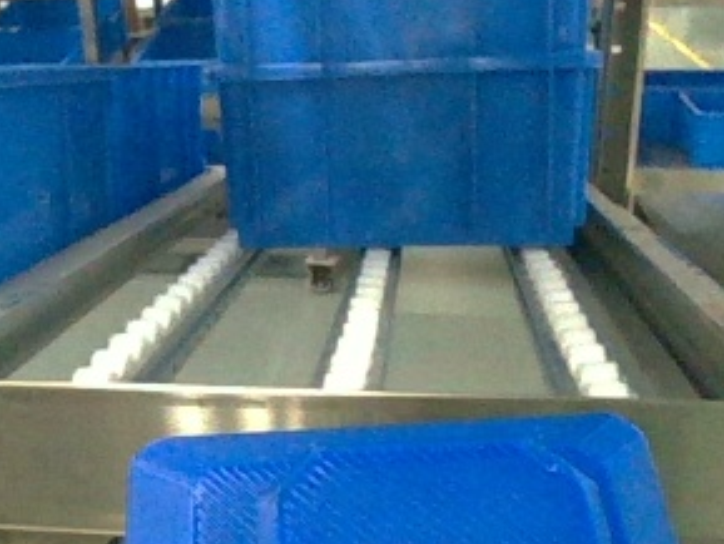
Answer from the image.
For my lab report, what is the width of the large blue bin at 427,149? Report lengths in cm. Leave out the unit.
16.2
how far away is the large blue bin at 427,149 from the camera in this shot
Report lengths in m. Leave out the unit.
0.909
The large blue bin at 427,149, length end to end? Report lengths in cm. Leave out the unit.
32.0
